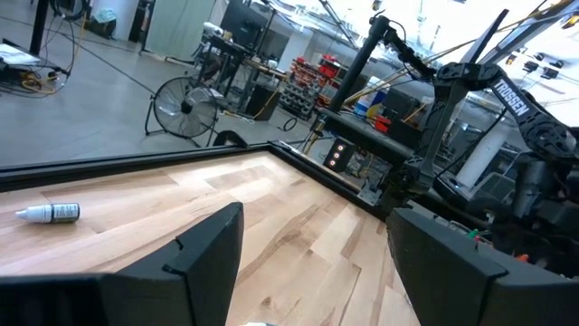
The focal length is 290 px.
The camera's distance to pixel <282, 121> is greater than its distance to pixel <25, 90> by two hundred fifteen centimetres.
Measured from the camera, pixel <241, 90> is three hundred eighty-five centimetres away.
Relative to pixel <554, 164>, pixel <81, 108> is further back by one hundred eighty-five centimetres.
By my estimate, pixel <301, 294> is thirty-seven centimetres from the camera.
The distance from the camera to pixel <136, 186> is forty-one centimetres.
Measured in 3D, the distance from pixel <25, 90> to pixel <81, 108> is thirty-nine centimetres.
